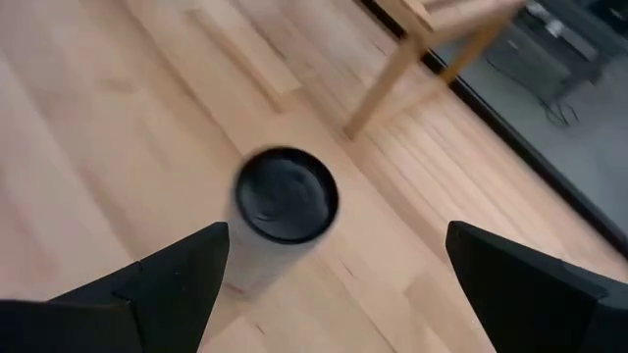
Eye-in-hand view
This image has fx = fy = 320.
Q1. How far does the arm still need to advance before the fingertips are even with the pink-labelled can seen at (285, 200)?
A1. ~4.6 centimetres

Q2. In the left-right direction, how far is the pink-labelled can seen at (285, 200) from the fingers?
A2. left by 2.3 centimetres

